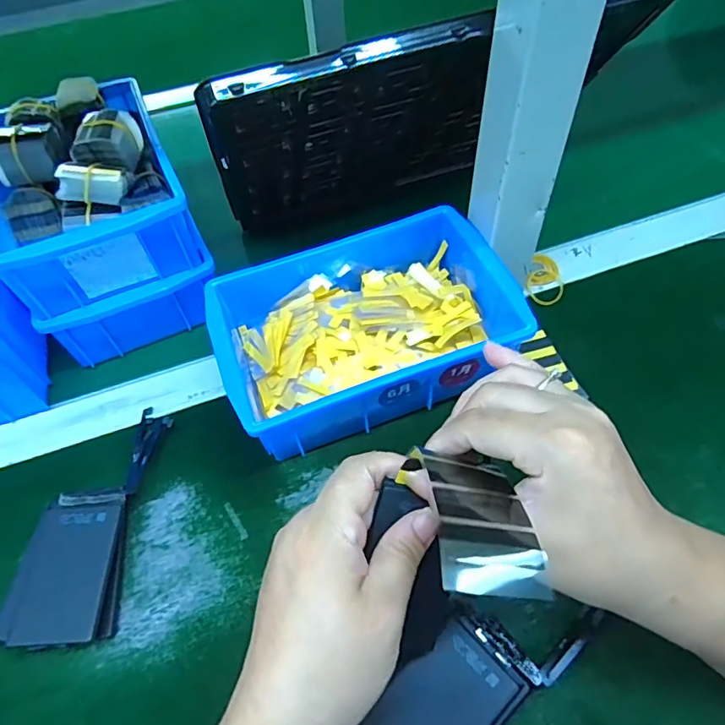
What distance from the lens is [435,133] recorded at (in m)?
0.465

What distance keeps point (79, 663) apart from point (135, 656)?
0.032m

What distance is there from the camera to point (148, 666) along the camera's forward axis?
0.293m

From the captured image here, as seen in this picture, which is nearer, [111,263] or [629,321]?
[111,263]

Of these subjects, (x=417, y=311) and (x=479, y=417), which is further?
(x=417, y=311)

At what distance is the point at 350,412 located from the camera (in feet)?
1.121

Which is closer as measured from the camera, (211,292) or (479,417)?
(479,417)

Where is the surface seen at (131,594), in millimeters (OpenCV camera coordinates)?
(-139, 140, 315)

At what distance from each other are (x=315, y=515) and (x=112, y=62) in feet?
2.884

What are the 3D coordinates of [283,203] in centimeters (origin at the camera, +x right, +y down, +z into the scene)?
(-7.5, -15.1, 49.6)

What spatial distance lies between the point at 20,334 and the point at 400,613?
1.130ft

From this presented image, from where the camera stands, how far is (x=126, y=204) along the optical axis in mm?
371

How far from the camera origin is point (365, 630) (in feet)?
0.633

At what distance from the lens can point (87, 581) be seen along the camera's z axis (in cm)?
29.7

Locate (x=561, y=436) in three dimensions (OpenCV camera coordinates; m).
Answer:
(0.078, 0.029, 0.204)

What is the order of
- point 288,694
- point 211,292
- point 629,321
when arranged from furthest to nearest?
point 629,321 > point 211,292 > point 288,694

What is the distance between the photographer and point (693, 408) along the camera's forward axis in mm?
363

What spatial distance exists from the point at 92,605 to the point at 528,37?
383 mm

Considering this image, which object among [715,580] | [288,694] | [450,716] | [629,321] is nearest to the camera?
[288,694]

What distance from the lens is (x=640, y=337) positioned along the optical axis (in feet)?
1.335

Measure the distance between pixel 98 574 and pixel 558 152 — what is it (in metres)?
0.374

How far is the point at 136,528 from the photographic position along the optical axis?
340 mm

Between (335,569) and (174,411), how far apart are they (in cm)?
23.2
